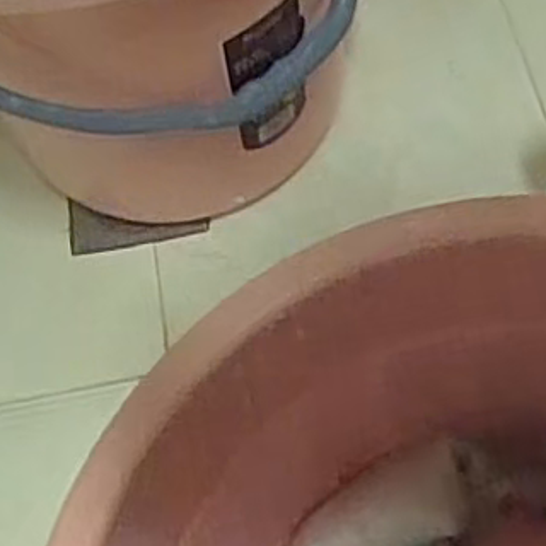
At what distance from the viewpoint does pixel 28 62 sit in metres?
0.526

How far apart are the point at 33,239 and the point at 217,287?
136 millimetres

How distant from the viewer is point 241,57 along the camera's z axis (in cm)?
54.9

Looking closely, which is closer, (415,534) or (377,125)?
(415,534)

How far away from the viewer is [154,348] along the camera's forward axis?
27.68 inches

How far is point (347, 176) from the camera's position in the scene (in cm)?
70.8

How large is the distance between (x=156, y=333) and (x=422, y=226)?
14.38 inches

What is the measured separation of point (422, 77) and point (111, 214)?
239mm

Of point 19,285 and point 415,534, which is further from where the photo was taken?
point 19,285

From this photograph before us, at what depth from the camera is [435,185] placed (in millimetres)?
715

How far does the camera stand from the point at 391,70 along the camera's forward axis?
703 millimetres

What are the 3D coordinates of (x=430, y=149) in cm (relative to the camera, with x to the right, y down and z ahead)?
(11.1, -8.7, 70.7)

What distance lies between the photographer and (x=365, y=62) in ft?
2.307

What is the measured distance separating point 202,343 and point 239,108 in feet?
0.758

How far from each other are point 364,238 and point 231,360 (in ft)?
0.216

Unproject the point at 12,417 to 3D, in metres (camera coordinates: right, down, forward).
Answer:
(-0.170, 0.093, 0.676)

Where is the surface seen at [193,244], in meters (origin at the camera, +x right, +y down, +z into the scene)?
(-0.056, -0.021, 0.715)

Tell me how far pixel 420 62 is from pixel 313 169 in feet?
0.353

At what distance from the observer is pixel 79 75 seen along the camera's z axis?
1.764 feet

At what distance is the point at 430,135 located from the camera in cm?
70.6
